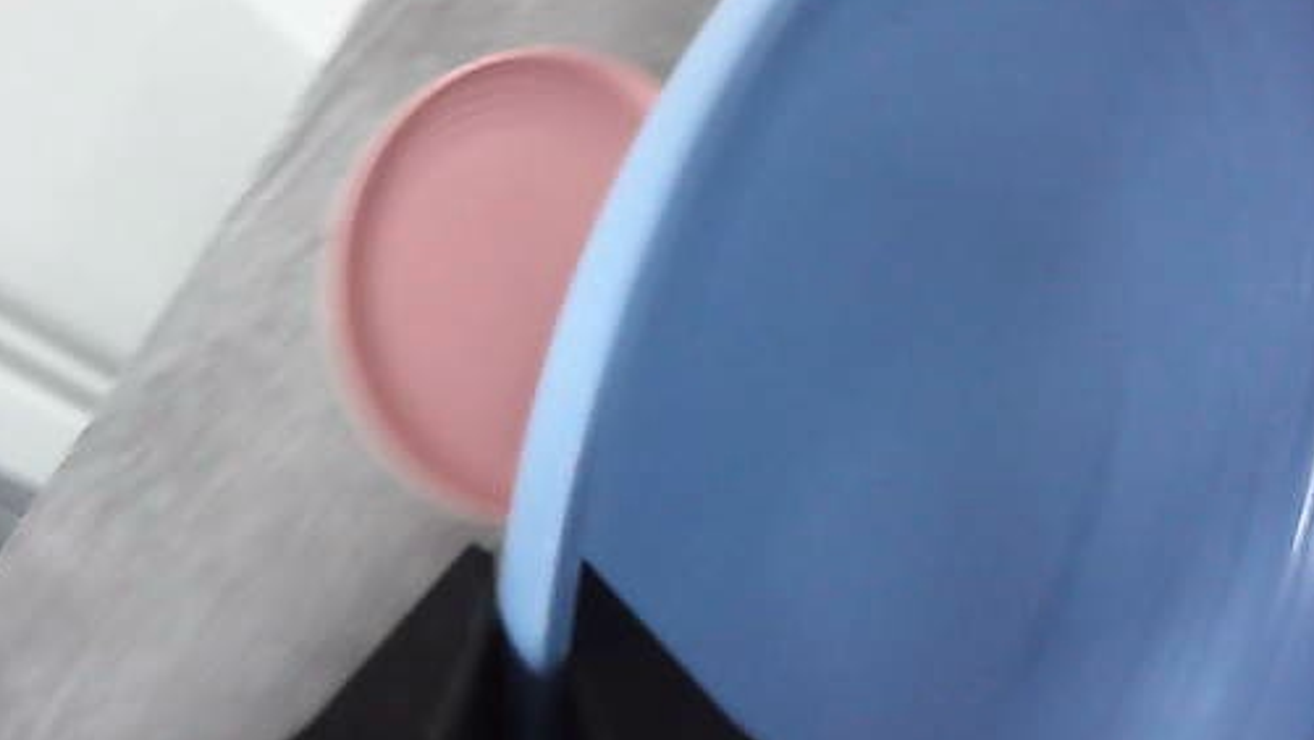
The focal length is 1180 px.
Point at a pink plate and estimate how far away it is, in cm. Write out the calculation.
Position in the image: (473, 198)
Edges: (387, 455), (534, 48)
Size in pixels = √((534 - 387)² + (455 - 48)²) = 433 px
Physical size ≈ 17.4 cm
Distance = focal length · physical size / size in pixels = 1180 · 17.4 / 433 = 47.4 cm
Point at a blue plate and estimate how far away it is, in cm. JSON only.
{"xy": [932, 421], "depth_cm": 16.4}
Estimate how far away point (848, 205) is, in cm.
14.4
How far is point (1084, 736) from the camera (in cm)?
19.6
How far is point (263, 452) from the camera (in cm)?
74.3
